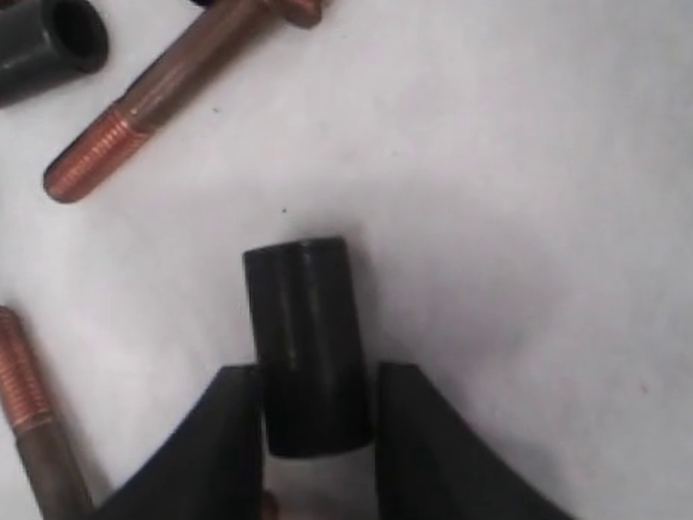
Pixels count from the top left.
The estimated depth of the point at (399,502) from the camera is 4.0 inches.
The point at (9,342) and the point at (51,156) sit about 1.6 inches from each other.
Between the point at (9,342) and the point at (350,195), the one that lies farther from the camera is the point at (9,342).
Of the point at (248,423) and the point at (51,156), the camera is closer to the point at (248,423).
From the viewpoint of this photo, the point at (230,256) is 5.5 inches away.
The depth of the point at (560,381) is 4.6 inches.
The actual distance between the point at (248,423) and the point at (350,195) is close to 1.9 inches.
